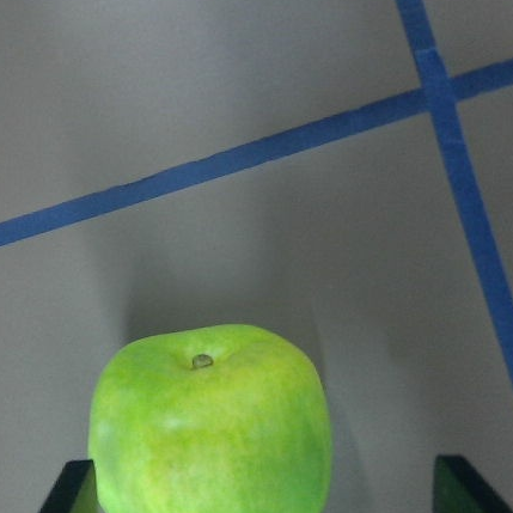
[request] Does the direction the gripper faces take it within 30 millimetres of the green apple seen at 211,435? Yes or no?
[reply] Yes
